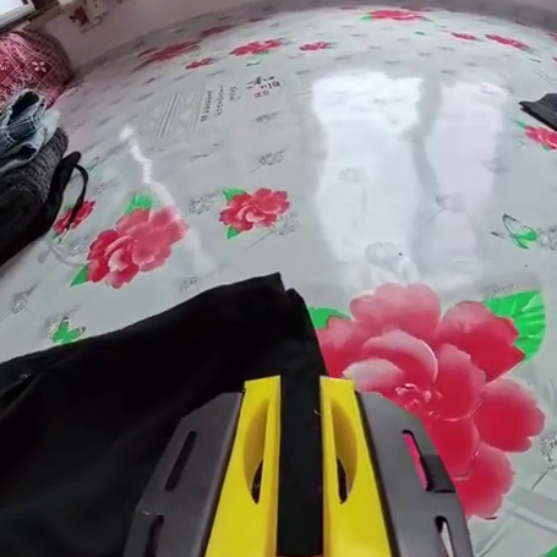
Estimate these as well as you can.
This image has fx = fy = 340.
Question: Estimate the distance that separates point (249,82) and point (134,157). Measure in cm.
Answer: 29.2 cm.

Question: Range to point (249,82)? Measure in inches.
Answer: 27.2 in.

